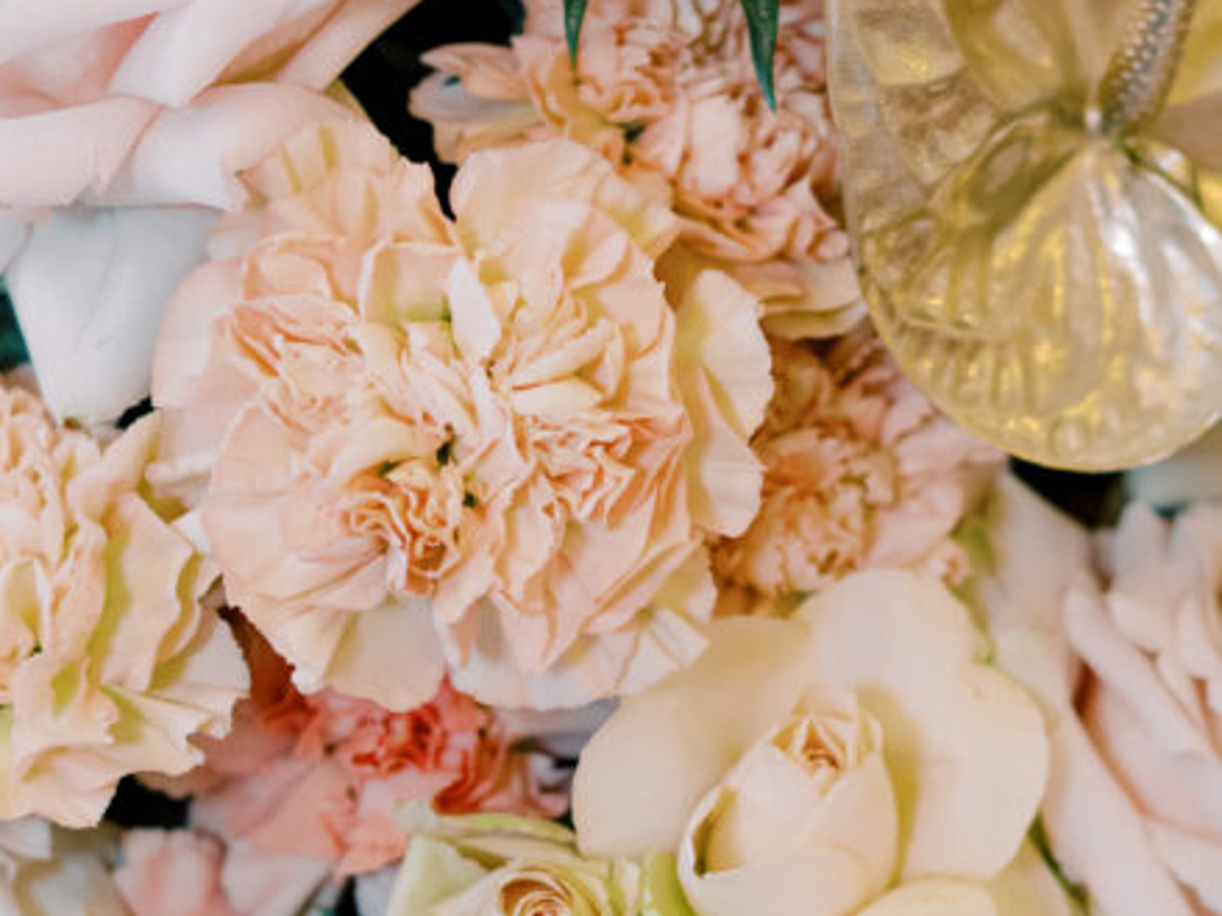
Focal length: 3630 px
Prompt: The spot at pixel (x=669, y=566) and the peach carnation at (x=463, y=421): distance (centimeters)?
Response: 3.1 cm

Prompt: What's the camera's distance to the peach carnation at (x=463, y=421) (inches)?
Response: 16.7 in

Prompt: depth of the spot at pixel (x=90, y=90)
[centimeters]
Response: 45.1 cm

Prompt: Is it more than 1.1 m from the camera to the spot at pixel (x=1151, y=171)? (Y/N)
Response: N

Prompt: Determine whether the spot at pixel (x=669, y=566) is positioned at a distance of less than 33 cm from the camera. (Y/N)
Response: N

